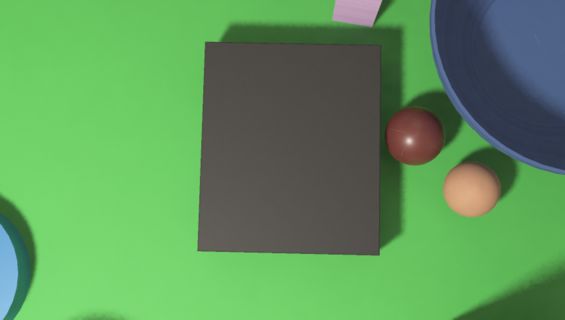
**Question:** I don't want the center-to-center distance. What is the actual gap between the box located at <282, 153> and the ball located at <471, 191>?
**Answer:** 0.047 metres

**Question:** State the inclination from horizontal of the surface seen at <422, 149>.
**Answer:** 35 deg

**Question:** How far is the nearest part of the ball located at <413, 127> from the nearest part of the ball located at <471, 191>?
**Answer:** 0.014 metres

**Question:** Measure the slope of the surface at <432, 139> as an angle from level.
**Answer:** 30 deg

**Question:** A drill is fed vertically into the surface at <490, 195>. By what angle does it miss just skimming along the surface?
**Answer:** 60 deg

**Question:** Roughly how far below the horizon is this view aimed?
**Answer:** 83 deg

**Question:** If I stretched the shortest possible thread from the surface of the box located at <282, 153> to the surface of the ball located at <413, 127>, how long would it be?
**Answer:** 0.005 metres

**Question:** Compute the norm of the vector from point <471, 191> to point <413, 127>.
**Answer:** 0.059 metres

